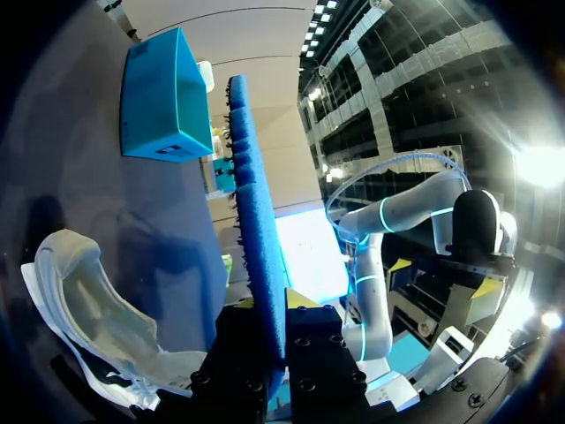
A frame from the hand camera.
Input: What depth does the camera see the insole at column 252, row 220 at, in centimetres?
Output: 6 cm.
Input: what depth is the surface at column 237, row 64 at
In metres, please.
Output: Depth: 1.70 m.
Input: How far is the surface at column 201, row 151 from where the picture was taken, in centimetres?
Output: 52 cm from the camera.
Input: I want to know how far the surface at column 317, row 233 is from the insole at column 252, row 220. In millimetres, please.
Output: Straight line: 2103 mm.
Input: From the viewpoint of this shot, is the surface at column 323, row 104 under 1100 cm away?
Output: yes
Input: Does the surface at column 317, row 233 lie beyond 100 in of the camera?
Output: no
